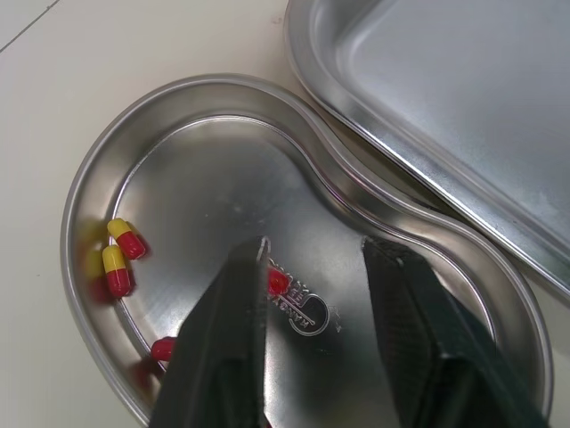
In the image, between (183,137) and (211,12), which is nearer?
(183,137)

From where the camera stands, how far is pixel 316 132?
0.426 ft

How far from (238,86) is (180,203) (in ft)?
0.176

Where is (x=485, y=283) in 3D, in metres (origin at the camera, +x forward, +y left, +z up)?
(0.124, -0.072, -0.025)

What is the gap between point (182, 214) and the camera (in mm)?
148

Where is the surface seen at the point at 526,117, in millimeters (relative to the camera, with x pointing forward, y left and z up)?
(155, -108, 44)

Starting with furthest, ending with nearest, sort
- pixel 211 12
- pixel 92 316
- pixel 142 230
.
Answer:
1. pixel 211 12
2. pixel 142 230
3. pixel 92 316

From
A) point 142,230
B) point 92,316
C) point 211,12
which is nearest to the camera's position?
point 92,316

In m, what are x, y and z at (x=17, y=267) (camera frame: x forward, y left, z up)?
(0.148, 0.115, -0.022)

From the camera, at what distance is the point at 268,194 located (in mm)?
149

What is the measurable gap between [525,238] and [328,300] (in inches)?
2.82

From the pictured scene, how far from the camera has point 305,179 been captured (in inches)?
5.80

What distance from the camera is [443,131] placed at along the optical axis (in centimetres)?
15.5

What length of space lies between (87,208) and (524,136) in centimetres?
18.5

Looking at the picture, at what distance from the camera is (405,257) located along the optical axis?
3.12 inches

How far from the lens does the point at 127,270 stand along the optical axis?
140 mm

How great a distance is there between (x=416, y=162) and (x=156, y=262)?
0.108 meters

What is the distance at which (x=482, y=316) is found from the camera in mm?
127

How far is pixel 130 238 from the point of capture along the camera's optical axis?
0.453ft

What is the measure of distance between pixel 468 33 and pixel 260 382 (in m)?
0.182

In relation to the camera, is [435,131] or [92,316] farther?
[435,131]

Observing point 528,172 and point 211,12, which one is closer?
point 528,172

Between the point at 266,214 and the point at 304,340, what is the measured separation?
0.170 ft
